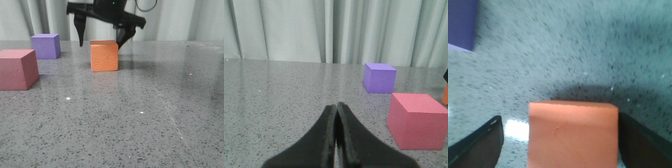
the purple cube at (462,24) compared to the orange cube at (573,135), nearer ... the orange cube
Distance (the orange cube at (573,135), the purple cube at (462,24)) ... 15cm
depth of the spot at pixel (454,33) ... 16cm
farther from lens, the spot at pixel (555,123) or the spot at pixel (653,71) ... the spot at pixel (653,71)
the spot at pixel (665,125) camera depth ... 16cm
